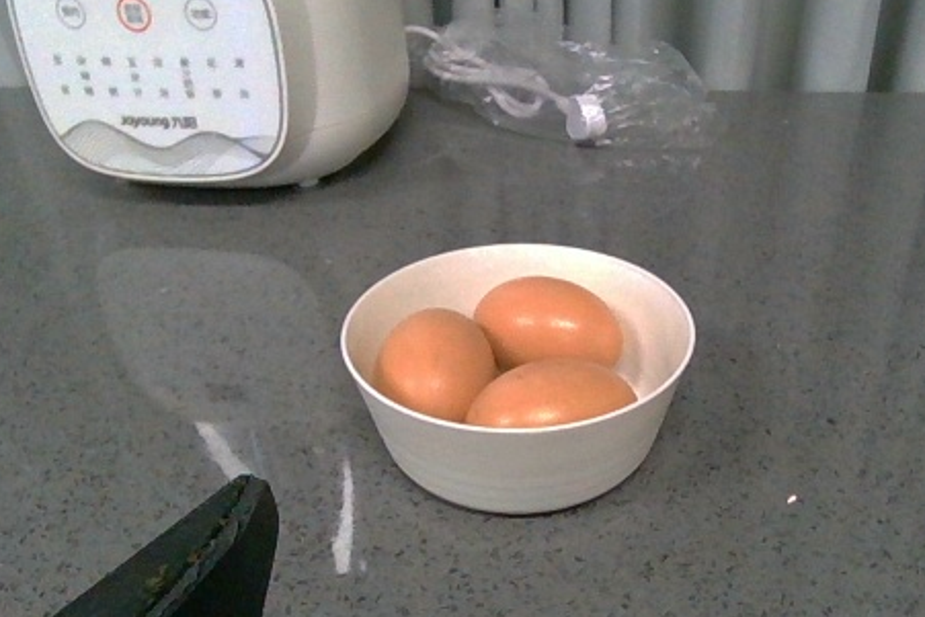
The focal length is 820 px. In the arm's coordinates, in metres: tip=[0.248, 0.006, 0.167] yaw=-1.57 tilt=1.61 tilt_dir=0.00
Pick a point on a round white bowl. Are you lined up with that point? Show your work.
Round white bowl: at (519, 460)
Going straight down, the gripper lands: below the image
Offset right in the image ≈ -0.013 m
Offset up in the image ≈ 0.113 m
Image right, in the arm's axes = (cos(yaw), sin(yaw)) = (cos(-1.57), sin(-1.57)) = (0.001, -1.000)
Image up, in the arm's axes = (-sin(yaw), cos(yaw)) = (1.000, 0.001)
Move = offset right * image right + offset up * image up = -0.013 * (0.001, -1.000) + 0.113 * (1.000, 0.001) = (0.113, 0.013) m
Goal = tip + move = (0.248, 0.006) + (0.113, 0.013) = (0.361, 0.019) m
Length of the move = sqrt(0.113^2 + 0.013^2) = 0.114 m
Lined up (within 0.02 m)? 0.114 >= 0.02, so no
